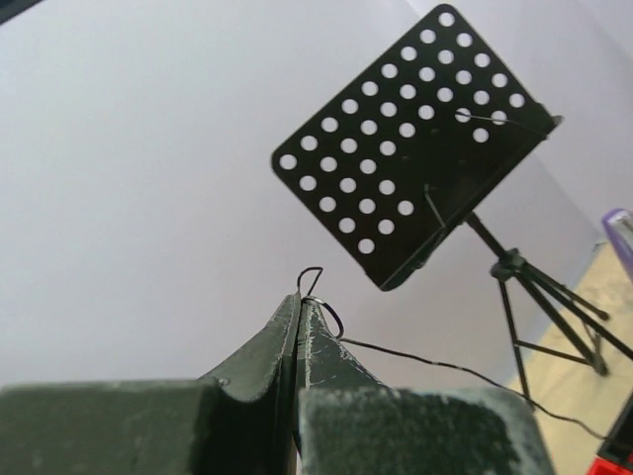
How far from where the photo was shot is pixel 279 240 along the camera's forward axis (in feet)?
2.638

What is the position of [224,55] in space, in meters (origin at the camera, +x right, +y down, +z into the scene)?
(-0.207, -0.387, 0.802)

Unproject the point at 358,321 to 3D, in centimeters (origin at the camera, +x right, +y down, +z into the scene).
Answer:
(7.7, 17.2, 82.8)

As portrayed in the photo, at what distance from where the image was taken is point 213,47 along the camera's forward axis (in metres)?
0.798

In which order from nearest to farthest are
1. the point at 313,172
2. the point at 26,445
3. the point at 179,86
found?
the point at 26,445
the point at 313,172
the point at 179,86

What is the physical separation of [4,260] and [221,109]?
480mm

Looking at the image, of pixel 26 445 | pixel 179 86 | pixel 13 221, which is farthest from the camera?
pixel 179 86

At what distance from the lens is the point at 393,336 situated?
84.3 centimetres

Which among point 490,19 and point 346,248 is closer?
point 346,248

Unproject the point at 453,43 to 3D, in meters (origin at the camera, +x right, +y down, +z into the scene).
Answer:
(0.207, -0.312, 0.605)

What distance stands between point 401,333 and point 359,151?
17.55 inches

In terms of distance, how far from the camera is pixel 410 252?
23.06 inches

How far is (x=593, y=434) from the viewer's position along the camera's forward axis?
2.080ft

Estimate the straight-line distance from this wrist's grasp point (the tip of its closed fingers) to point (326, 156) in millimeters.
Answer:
456

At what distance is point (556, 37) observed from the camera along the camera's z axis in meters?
0.753

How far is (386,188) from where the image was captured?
1.927 feet

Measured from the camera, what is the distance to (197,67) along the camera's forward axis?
786 millimetres

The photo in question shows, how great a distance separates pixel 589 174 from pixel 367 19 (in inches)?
25.54

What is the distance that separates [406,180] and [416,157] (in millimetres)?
40

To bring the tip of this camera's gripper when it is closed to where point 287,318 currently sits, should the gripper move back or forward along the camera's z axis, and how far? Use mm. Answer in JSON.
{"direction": "back", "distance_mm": 33}

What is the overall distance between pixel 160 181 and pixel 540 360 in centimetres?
88.5

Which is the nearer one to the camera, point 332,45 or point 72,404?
point 72,404

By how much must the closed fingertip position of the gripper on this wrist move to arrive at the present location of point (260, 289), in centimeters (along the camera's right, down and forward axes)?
(-11.8, 7.5, 63.6)

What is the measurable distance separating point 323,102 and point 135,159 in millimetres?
411

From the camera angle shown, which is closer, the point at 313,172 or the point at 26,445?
the point at 26,445

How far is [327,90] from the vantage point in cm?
85.8

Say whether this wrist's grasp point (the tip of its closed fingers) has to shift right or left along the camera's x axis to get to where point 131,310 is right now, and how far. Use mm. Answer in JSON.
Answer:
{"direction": "left", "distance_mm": 351}
